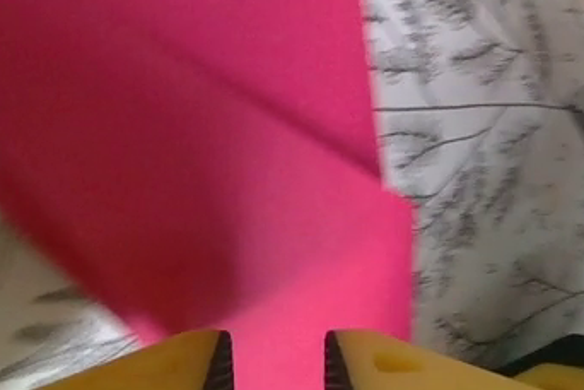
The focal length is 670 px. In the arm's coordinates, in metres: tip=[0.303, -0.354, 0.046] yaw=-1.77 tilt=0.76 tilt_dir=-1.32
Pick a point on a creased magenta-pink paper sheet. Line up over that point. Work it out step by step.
Creased magenta-pink paper sheet: pixel (152, 94)
Where the gripper would land: (194, 309)
Offset right in the image ≈ -0.007 m
Offset up in the image ≈ 0.036 m
Image right, in the arm's axes = (cos(yaw), sin(yaw)) = (cos(-1.77), sin(-1.77)) = (-0.198, -0.980)
Image up, in the arm's axes = (-sin(yaw), cos(yaw)) = (0.980, -0.198)
Move = offset right × image right + offset up × image up = -0.007 × (-0.198, -0.980) + 0.036 × (0.980, -0.198) = (0.037, 0.000) m
New position = tip + move = (0.303, -0.354) + (0.037, 0.000) = (0.340, -0.354) m
Distance to move = √(0.037² + 0.000²) = 0.037 m
Lined up before the move (within 0.02 m)? 0.037 ≥ 0.02, so no
